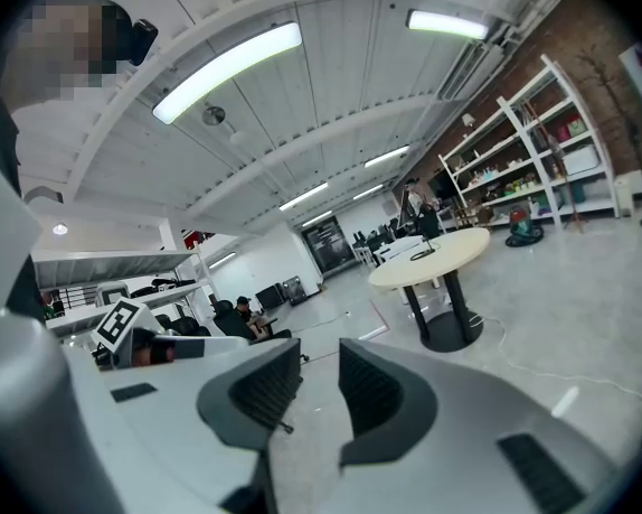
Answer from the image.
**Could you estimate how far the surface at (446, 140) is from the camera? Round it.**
316 centimeters

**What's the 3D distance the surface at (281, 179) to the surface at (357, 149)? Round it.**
184 centimeters

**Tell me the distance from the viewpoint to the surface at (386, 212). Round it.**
526 centimeters

